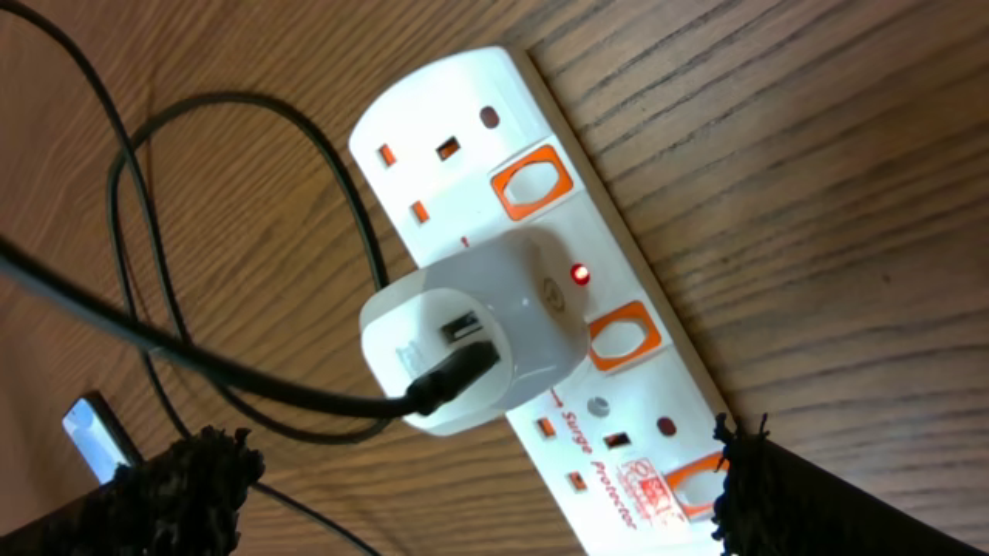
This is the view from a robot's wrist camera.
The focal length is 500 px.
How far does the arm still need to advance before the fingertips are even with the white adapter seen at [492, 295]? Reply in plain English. Moving straight along its axis, the tool tip reaches the level of the white adapter seen at [492, 295] after 4.3 cm.
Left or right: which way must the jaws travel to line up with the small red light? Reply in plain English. To center on the small red light, the arm must translate right.
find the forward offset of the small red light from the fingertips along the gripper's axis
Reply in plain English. The along-axis distance from the fingertips to the small red light works out to 6.8 cm.
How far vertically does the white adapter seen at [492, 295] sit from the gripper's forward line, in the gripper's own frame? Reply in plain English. In the tool frame, the white adapter seen at [492, 295]'s up/down displacement from the approach line is 1.3 cm up.
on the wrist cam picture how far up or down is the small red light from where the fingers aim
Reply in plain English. The end-effector-frame vertical offset from the gripper line to the small red light comes out to 0.9 cm up.
